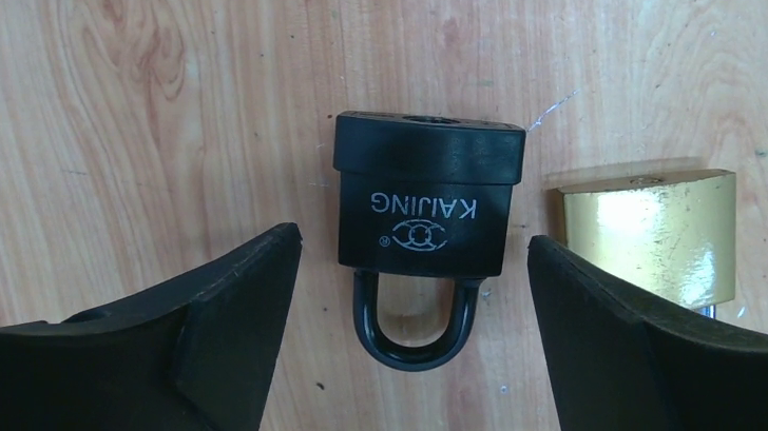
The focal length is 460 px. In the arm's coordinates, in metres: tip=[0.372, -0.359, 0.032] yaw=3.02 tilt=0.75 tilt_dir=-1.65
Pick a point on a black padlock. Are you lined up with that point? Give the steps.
Black padlock: pixel (426, 199)
Spot straight below the gripper: (413, 239)
Gap right in the image ~ 0.004 m
Gap up in the image ~ 0.016 m
Image right, in the arm's axes = (cos(yaw), sin(yaw)) = (cos(3.02), sin(3.02)) = (-0.993, 0.121)
Image up, in the arm's axes = (-sin(yaw), cos(yaw)) = (-0.121, -0.993)
Move = gap right * image right + gap up * image up = 0.004 * (-0.993, 0.121) + 0.016 * (-0.121, -0.993) = (-0.006, -0.015) m
Goal = tip + move = (0.372, -0.359) + (-0.006, -0.015) = (0.366, -0.374) m
Length of the move = sqrt((-0.006)**2 + (-0.015)**2) = 0.016 m
Lined up (within 0.02 m)? 0.016 < 0.02, so yes
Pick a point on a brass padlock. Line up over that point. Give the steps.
Brass padlock: pixel (646, 231)
Spot straight below the gripper: (413, 239)
Gap right in the image ~ 0.075 m
Gap up in the image ~ 0.005 m
Image right, in the arm's axes = (cos(yaw), sin(yaw)) = (cos(3.02), sin(3.02)) = (-0.993, 0.121)
Image up, in the arm's axes = (-sin(yaw), cos(yaw)) = (-0.121, -0.993)
Move = gap right * image right + gap up * image up = 0.075 * (-0.993, 0.121) + 0.005 * (-0.121, -0.993) = (-0.075, 0.004) m
Goal = tip + move = (0.372, -0.359) + (-0.075, 0.004) = (0.297, -0.355) m
Length of the move = sqrt((-0.075)**2 + 0.004**2) = 0.075 m
Lined up before the move (within 0.02 m)? 0.075 >= 0.02, so no
